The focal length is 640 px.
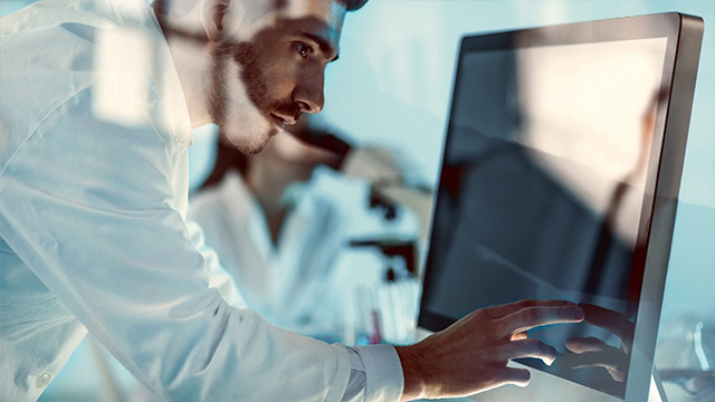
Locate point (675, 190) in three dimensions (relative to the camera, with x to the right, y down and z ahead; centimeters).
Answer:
(31, -1, 62)

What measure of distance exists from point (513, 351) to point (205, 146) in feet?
3.13

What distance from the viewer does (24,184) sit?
0.63m

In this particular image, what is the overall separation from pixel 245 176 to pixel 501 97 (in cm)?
78

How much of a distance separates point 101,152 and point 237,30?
0.32 metres

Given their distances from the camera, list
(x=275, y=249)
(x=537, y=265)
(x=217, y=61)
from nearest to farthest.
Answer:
(x=537, y=265) → (x=217, y=61) → (x=275, y=249)

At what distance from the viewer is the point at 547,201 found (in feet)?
2.46

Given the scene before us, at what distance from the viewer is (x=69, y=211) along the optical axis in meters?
0.61

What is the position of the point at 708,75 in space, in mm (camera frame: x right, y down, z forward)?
(395, -141, 717)

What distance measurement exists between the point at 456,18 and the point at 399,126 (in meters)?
0.22

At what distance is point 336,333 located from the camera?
49.1 inches

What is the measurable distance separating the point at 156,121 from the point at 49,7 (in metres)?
0.31

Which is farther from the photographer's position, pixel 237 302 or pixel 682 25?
pixel 237 302

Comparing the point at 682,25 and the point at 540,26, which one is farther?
the point at 540,26

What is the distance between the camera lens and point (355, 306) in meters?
1.21

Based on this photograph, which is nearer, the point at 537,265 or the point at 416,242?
the point at 537,265

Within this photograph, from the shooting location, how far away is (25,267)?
768 mm

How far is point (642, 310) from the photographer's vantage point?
0.63 metres

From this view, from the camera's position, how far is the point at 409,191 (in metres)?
1.17

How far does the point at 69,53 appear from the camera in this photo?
27.6 inches

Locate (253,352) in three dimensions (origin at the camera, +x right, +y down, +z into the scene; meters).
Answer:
(-0.10, 0.14, 0.61)

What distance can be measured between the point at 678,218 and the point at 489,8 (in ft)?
1.39

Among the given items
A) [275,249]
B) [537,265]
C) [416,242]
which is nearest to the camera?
[537,265]
